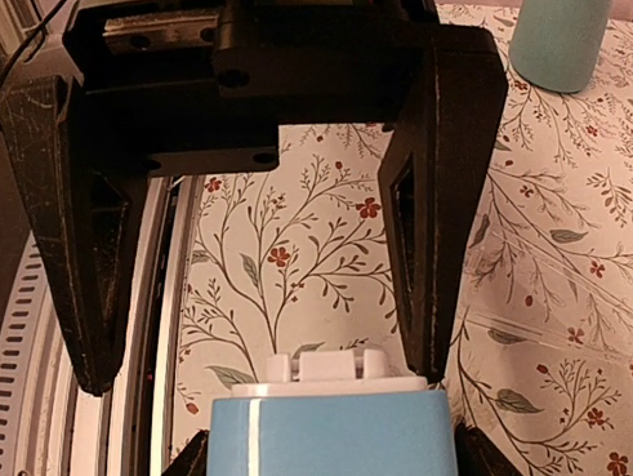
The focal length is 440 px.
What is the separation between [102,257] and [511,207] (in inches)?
11.75

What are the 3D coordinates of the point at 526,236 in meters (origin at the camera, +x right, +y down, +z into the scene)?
(0.159, 0.000, 0.307)

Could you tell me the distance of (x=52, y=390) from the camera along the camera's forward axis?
25.9 centimetres

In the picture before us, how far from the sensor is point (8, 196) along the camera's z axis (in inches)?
14.64

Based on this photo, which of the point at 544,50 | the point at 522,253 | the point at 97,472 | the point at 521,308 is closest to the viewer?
the point at 97,472

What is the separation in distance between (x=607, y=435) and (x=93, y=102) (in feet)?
1.03

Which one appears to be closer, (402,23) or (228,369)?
(402,23)

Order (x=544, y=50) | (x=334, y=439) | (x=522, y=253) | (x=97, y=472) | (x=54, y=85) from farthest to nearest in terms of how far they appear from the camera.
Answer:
(x=544, y=50) > (x=522, y=253) > (x=97, y=472) > (x=54, y=85) > (x=334, y=439)

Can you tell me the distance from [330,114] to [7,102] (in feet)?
0.31

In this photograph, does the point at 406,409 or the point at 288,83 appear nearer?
the point at 406,409

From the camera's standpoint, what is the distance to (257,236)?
1.061 ft

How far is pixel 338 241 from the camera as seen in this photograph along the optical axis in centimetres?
31.6

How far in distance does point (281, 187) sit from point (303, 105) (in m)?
0.22

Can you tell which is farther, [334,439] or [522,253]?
[522,253]

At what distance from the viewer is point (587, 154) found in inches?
13.87

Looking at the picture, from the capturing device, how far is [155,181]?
366 mm

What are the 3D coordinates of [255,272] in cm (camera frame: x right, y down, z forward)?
(-4.2, 2.4, 30.6)

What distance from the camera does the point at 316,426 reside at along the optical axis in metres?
0.06

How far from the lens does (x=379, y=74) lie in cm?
9.9

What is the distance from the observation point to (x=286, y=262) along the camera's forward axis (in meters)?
0.31

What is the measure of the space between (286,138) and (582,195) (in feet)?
0.86

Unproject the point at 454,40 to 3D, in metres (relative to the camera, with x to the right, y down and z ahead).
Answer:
(0.032, -0.046, 0.091)

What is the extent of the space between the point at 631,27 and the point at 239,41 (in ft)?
2.33
